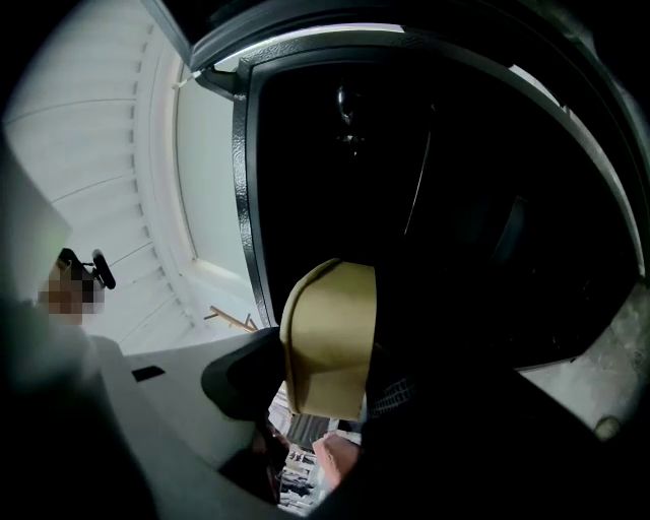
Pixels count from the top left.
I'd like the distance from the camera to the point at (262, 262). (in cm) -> 17.2 centimetres
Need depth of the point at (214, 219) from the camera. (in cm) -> 106.2 centimetres
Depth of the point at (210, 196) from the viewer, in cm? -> 97.1 centimetres
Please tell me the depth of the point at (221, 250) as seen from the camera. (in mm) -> 1200 millimetres
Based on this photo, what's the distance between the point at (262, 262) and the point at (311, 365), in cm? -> 12.8 centimetres
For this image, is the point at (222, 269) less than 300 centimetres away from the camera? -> yes
